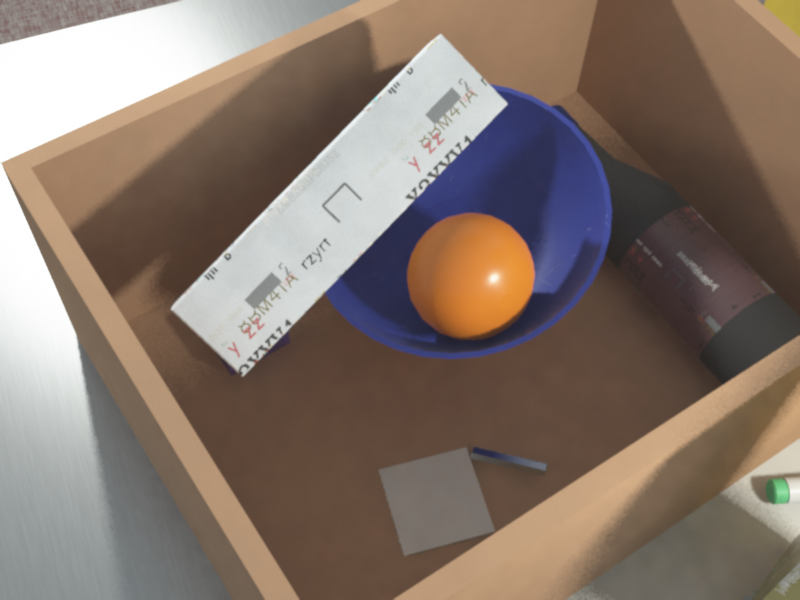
**Question:** Guess how far the box at pixel (339, 205) is from the lens. No need to be exact. Use a full sentence.
**Answer:** The box at pixel (339, 205) appears at a camera distance of 56 cm.

**Question:** What's the camera depth reading for the bottle at pixel (690, 272)? No need to be exact. Use a full sentence.
**Answer:** From where the picture was taken, the bottle at pixel (690, 272) is about 67 cm away.

**Question:** Find the depth of the tile at pixel (436, 502). No need to be exact. Use a full sentence.
**Answer:** In this image, the depth of the tile at pixel (436, 502) is roughly 64 cm.

**Question:** Guess how far the spot at pixel (537, 240) is from the lens. No need to be exact. Use a full sentence.
**Answer:** The camera sees the spot at pixel (537, 240) at a depth of 64 cm.

**Question:** Please tell me whether the spot at pixel (568, 514) or the spot at pixel (329, 270) is farther from the camera. Use a full sentence.
**Answer:** Between the spot at pixel (329, 270) and the spot at pixel (568, 514), the one that lies farther from the camera is the spot at pixel (329, 270).

